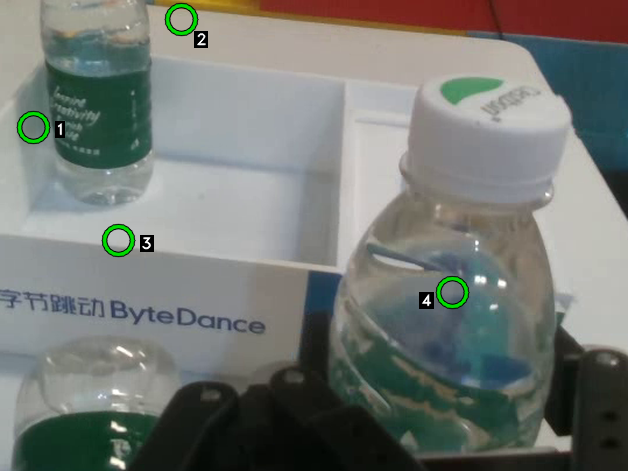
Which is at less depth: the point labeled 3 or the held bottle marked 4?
the held bottle marked 4
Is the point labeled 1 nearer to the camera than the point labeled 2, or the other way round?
the point labeled 1
